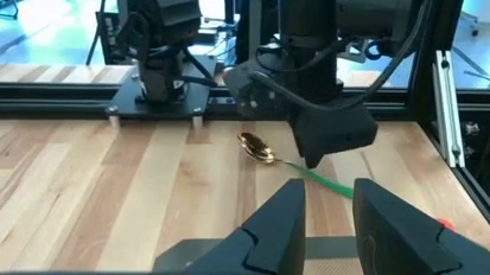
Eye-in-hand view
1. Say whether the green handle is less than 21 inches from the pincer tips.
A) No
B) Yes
B
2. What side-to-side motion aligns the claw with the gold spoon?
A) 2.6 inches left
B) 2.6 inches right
A
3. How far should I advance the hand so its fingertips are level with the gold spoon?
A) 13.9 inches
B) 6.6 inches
A
